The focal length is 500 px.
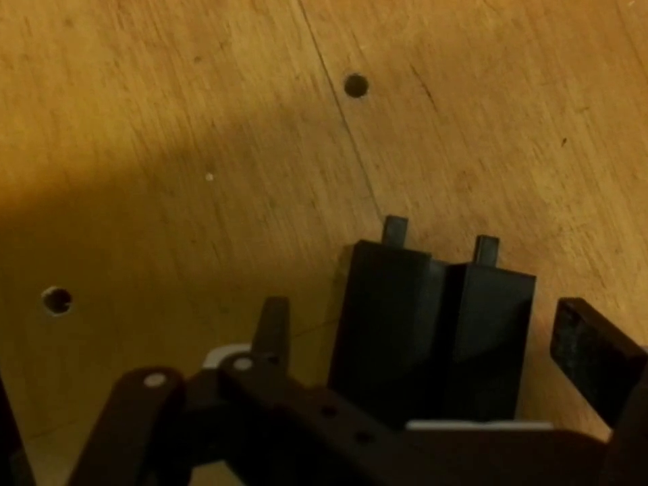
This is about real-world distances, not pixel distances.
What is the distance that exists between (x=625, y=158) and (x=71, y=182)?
0.688 feet

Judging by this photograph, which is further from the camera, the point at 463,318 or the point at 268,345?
the point at 463,318

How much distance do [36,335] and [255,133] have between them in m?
0.104

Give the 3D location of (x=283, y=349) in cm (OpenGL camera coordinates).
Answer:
(-1.1, -2.8, -13.0)

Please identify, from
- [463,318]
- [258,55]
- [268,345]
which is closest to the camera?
[268,345]

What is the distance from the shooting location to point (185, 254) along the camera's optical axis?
0.178 metres

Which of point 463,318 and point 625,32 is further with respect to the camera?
point 625,32

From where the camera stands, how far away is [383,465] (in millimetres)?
76

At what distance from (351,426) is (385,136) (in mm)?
126

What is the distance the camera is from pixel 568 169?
0.192m

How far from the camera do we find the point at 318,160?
0.607ft

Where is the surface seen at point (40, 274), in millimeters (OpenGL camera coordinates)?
(-99, -11, -174)

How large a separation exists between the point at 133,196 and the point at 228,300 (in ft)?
0.166

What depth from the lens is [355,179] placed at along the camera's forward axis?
0.185m

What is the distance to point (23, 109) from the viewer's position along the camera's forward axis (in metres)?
0.178

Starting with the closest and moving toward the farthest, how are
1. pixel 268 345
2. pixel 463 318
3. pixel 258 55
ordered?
pixel 268 345 → pixel 463 318 → pixel 258 55

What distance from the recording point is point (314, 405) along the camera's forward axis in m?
0.092

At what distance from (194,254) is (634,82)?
18.5 centimetres

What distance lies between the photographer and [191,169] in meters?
0.181

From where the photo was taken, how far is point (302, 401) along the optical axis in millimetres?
93

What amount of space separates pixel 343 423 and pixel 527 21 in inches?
7.06

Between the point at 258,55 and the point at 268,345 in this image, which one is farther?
the point at 258,55

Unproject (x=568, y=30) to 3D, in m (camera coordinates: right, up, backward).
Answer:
(0.097, 0.085, -0.197)
